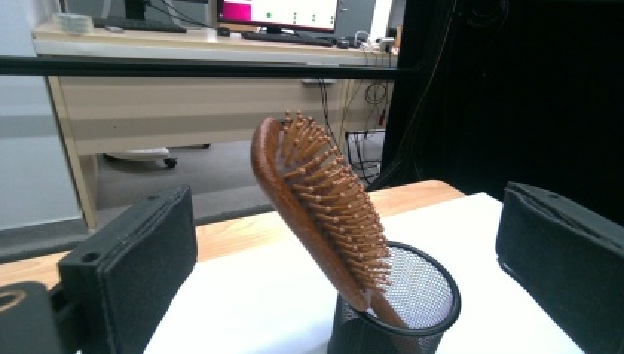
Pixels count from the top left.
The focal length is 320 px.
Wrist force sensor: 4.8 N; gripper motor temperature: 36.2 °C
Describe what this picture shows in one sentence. A wooden hairbrush stands in a black mesh cup on a white-covered table between two dark gripper fingers, with a desk and a monitor in the background.
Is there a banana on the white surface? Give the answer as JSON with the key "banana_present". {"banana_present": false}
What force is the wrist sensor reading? The wrist force sensor reads 4.8 N.
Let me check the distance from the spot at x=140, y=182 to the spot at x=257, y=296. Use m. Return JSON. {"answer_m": 1.526}
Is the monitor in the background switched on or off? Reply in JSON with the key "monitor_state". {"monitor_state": "on"}
